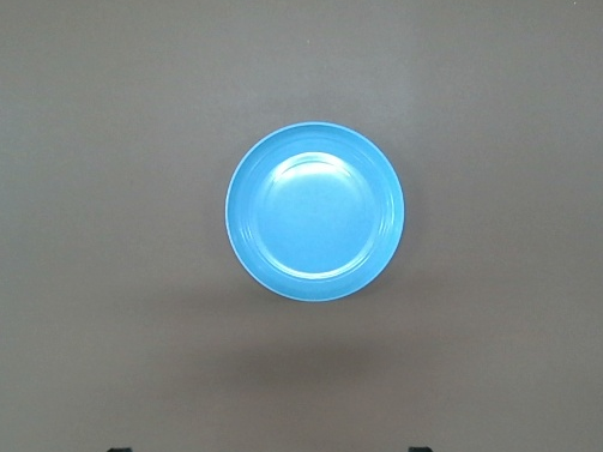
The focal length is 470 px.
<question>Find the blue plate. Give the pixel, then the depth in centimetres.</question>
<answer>(315, 210), 52.7cm</answer>
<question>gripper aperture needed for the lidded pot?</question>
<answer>I don't see any lidded pot in this image.</answer>
